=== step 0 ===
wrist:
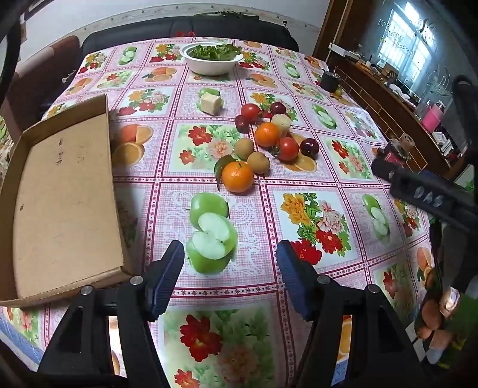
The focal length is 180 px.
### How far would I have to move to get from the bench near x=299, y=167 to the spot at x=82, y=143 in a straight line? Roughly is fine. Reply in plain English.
The spot at x=82, y=143 lies at a distance from the bench near x=299, y=167 of about 11 inches.

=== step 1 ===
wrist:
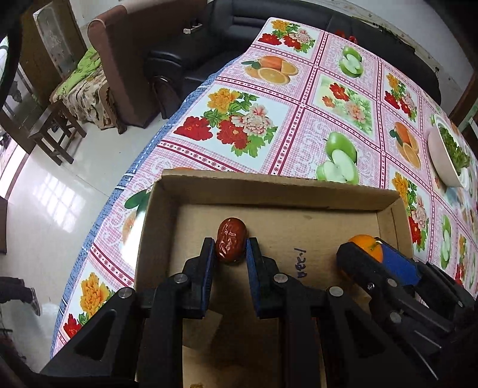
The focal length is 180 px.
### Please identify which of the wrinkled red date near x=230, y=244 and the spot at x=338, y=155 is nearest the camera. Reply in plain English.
Depth-wise, of the wrinkled red date near x=230, y=244 and the spot at x=338, y=155, the nearer is the wrinkled red date near x=230, y=244.

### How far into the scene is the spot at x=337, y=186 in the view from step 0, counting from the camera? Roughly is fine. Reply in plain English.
The range from the camera to the spot at x=337, y=186 in the view from step 0 is 9 inches.

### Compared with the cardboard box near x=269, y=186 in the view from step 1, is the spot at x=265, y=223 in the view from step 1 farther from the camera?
Yep.

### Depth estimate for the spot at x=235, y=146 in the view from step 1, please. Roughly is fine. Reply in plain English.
The z-distance from the camera to the spot at x=235, y=146 in the view from step 1 is 7 inches.

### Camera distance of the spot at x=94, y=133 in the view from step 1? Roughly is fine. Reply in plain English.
The camera is separated from the spot at x=94, y=133 in the view from step 1 by 49 inches.

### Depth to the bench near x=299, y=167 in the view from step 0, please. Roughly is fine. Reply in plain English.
The camera sees the bench near x=299, y=167 in the view from step 0 at a depth of 9 inches.

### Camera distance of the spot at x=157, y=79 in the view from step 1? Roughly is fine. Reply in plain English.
The distance between the lens and the spot at x=157, y=79 in the view from step 1 is 36 inches.

